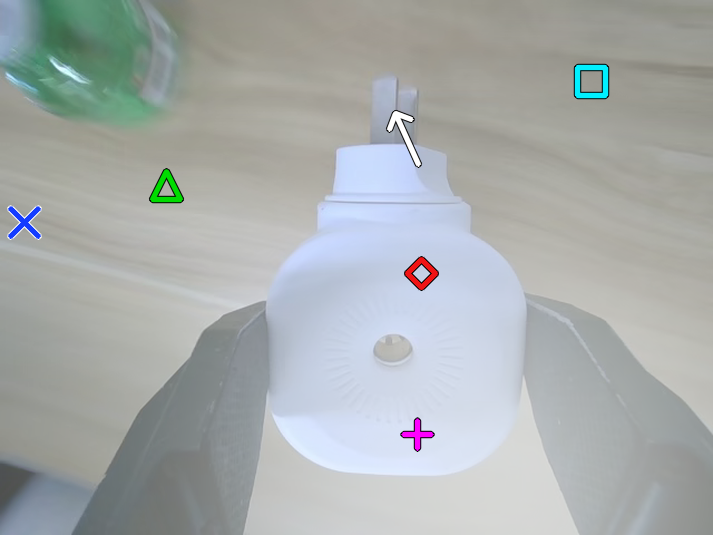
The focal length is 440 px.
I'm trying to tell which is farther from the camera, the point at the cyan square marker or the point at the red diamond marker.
It's the point at the cyan square marker.
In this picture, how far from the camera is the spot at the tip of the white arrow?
The depth is 9.6 cm.
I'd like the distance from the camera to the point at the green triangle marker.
I'd estimate 16.5 cm.
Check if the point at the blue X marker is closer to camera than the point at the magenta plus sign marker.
No
